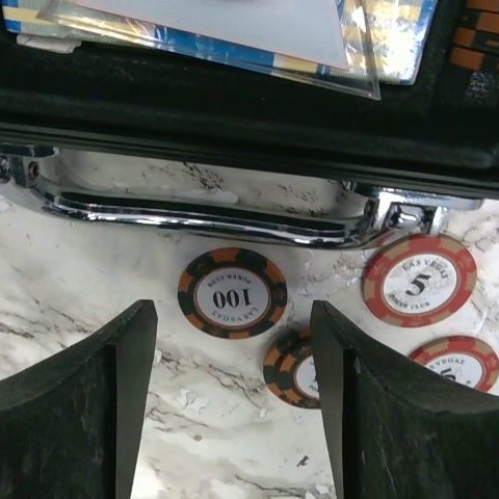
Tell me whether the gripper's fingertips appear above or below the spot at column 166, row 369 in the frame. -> In the frame, the gripper's fingertips are above the spot at column 166, row 369.
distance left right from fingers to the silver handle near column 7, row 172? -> The lateral shift required before the jaws line up with the silver handle near column 7, row 172 is 5.4 cm left.
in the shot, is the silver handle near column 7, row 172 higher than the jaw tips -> Yes.
